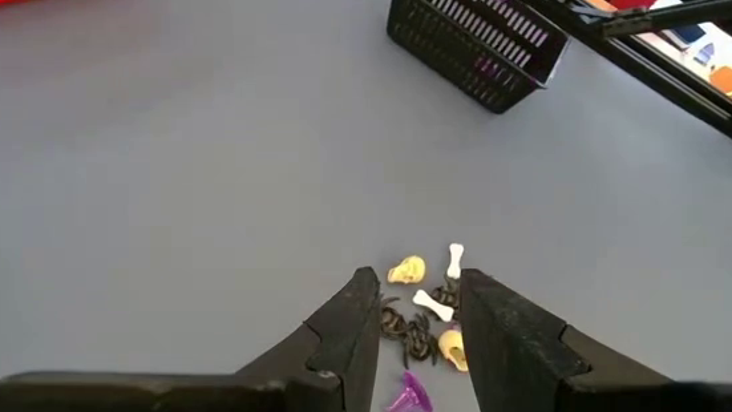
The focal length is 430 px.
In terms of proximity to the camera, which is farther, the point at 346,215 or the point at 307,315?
the point at 346,215

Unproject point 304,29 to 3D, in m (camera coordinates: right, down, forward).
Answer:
(-0.050, -0.143, 0.351)

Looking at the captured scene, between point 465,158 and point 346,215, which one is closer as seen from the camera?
point 346,215

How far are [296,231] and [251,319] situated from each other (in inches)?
2.28

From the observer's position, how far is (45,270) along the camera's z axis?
19.5 centimetres

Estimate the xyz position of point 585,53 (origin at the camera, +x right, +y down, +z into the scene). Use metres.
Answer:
(0.259, -0.180, 0.509)

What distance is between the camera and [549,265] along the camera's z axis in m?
0.309

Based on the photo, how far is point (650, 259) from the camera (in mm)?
355

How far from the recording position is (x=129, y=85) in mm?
264

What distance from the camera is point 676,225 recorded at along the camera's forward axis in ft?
1.293

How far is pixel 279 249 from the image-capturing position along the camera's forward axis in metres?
0.242

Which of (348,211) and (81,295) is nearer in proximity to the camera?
(81,295)

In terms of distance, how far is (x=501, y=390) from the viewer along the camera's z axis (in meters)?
0.076

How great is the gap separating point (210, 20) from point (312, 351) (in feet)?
1.051

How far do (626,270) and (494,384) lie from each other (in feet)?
1.038

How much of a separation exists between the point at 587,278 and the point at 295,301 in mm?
221

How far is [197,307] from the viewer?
0.688ft

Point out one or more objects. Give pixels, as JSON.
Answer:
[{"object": "black bin", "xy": [477, 31]}]
